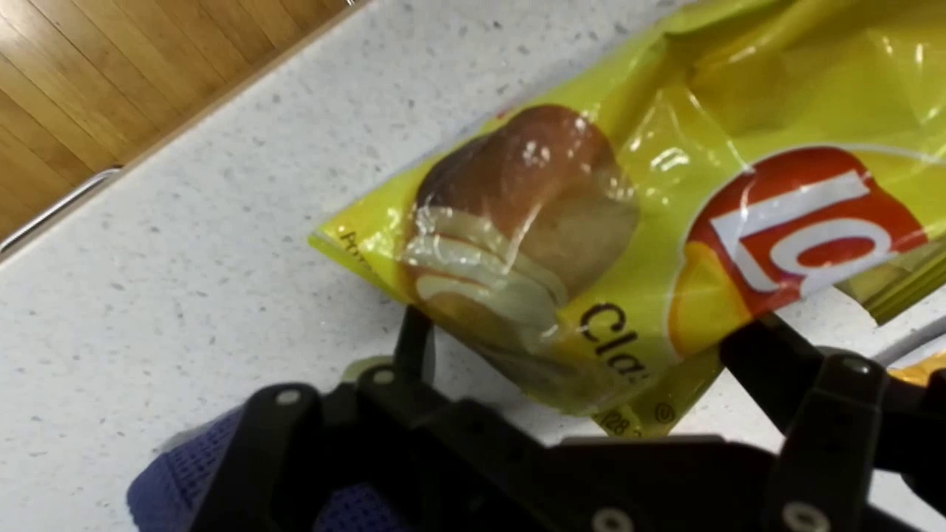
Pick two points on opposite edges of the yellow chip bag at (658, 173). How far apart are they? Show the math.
Actual size ~ 5.6 cm
Edges: (595, 67), (747, 322)
Size in the image = sqrt((747 - 595)**2 + (322 - 67)**2) = 297 px
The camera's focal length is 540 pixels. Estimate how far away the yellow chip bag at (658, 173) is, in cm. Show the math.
Depth = focal length * actual size / size in the image = 540 * 5.6 / 297 = 10.2 cm
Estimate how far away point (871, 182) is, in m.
0.095
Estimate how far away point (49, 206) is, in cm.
109.3
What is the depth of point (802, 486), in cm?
7.4
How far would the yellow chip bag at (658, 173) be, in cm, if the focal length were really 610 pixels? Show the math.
Depth = focal length * actual size / size in the image = 610 * 5.6 / 297 = 11.5 cm
